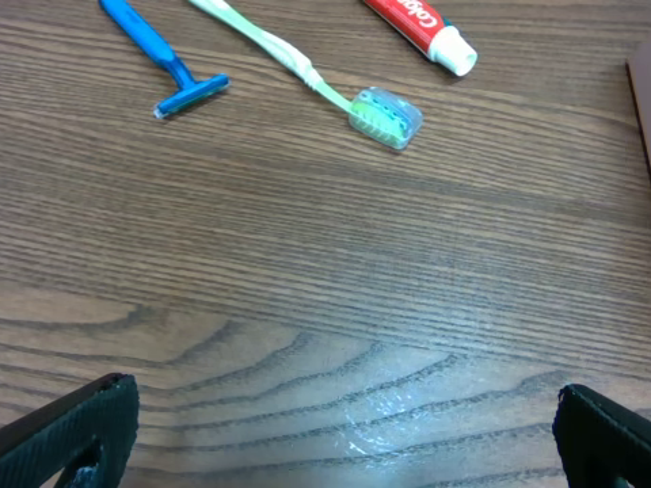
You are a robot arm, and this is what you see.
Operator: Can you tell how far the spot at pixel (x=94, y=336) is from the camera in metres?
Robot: 0.18 m
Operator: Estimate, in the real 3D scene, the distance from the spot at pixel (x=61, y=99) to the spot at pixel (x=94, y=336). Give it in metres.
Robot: 0.14 m
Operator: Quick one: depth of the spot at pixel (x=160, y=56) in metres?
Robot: 0.24 m
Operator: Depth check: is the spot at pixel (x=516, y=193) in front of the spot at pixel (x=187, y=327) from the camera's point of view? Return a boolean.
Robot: False
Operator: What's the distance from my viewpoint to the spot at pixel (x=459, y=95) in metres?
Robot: 0.26 m
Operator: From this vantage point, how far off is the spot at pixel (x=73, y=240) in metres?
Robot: 0.20 m
